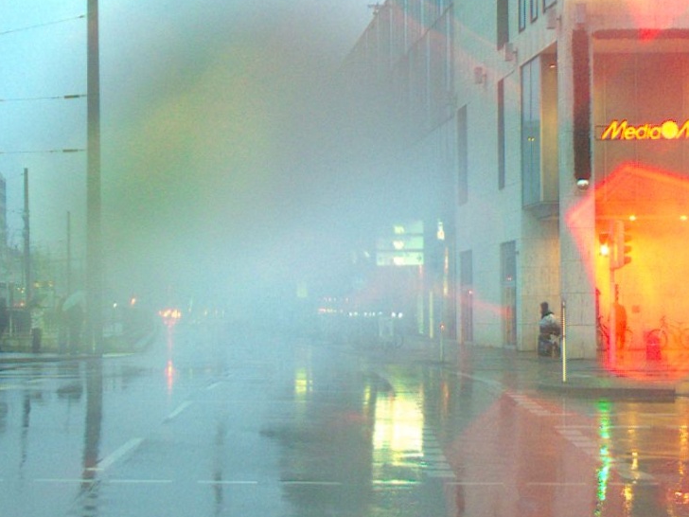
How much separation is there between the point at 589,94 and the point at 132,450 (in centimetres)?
3232

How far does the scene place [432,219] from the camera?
187 ft

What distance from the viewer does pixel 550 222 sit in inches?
2027

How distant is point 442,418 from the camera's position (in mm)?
56670

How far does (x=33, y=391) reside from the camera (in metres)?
39.1

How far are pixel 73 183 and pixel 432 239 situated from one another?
20.3 metres

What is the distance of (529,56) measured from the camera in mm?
50273

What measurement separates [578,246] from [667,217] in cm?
706

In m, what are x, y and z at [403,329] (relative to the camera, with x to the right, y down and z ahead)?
(2.19, 2.52, 56.96)

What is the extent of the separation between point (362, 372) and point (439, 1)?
63.2ft

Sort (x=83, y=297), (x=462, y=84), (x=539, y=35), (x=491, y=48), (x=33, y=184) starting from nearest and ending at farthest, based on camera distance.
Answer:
(x=33, y=184)
(x=83, y=297)
(x=539, y=35)
(x=491, y=48)
(x=462, y=84)

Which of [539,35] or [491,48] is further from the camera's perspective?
[491,48]

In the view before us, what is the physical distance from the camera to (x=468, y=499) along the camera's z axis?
56.3m

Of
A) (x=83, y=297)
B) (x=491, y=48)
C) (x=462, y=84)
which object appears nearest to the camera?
(x=83, y=297)

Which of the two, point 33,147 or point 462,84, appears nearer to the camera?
point 33,147

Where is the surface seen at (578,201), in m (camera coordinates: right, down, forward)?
(6.93, -1.61, 45.68)

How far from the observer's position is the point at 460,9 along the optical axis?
62.2 meters

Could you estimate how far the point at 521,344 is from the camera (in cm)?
5173

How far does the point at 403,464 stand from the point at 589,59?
17.7 metres

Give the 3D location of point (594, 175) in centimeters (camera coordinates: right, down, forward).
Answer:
(739, -232, 4564)

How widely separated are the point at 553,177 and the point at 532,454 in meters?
9.03

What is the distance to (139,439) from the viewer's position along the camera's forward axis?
1617 cm

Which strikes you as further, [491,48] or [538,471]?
[491,48]
